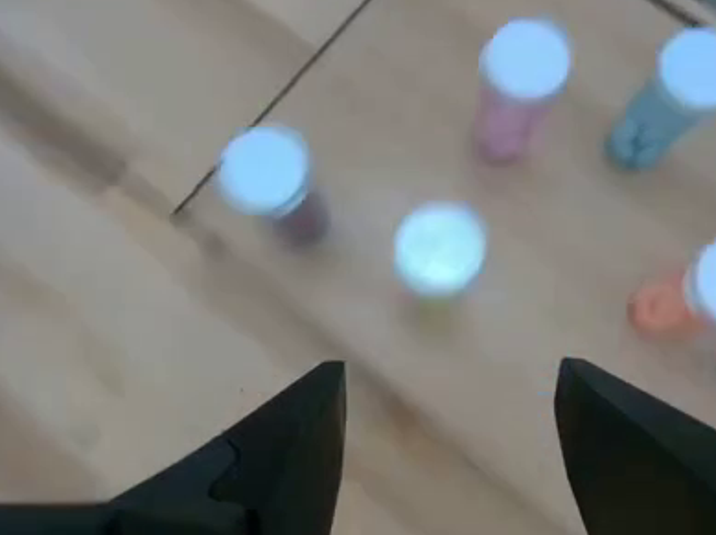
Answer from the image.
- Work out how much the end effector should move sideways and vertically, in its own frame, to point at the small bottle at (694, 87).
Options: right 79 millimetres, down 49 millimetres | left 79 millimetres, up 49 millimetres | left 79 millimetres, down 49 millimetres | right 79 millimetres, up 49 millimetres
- right 79 millimetres, up 49 millimetres
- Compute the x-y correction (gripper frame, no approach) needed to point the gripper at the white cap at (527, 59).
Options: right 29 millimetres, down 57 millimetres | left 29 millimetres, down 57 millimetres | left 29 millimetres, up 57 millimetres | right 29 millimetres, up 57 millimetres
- right 29 millimetres, up 57 millimetres
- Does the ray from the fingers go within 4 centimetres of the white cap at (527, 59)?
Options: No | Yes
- No
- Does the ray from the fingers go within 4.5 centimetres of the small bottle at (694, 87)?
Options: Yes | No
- No
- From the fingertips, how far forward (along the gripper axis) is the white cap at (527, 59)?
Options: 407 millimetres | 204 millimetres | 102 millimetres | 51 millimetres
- 102 millimetres
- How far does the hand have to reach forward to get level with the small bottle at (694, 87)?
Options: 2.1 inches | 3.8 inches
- 3.8 inches
